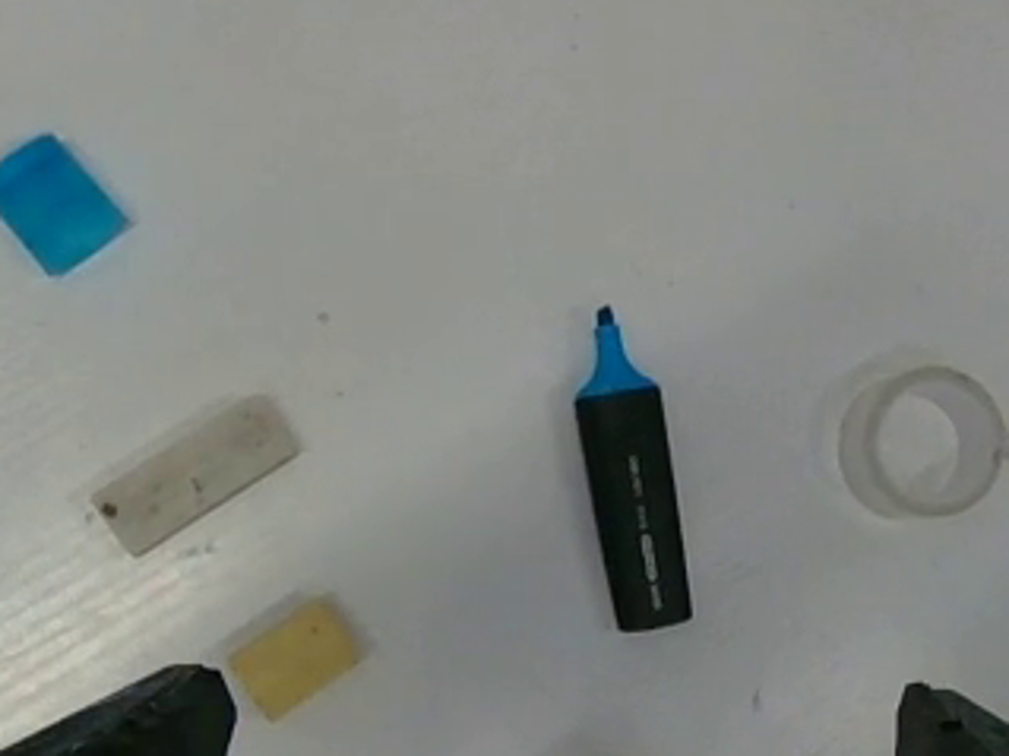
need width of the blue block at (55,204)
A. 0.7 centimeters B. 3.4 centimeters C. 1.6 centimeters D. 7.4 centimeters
B

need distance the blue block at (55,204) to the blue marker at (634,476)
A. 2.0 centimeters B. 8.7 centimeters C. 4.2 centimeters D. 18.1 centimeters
D

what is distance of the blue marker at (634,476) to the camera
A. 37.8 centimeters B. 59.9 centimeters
A

